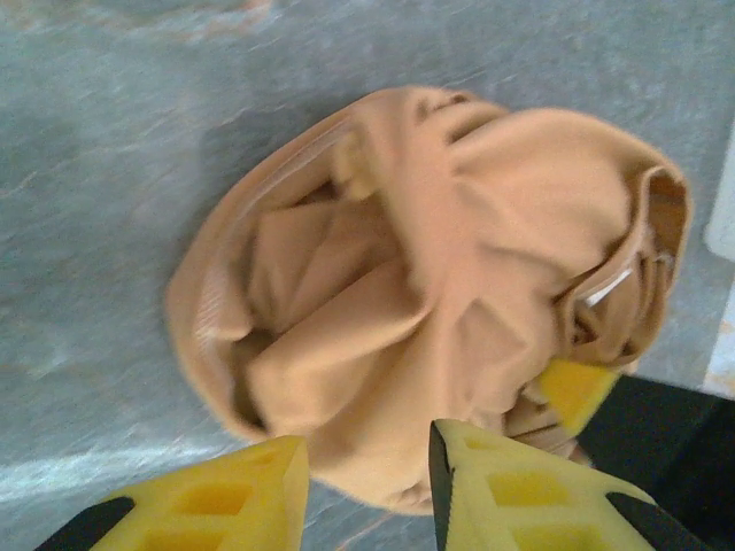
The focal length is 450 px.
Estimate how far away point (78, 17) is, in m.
0.13
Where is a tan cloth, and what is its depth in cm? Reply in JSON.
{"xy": [335, 320], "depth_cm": 14.3}
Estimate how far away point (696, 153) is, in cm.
40.6
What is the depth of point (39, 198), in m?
0.13
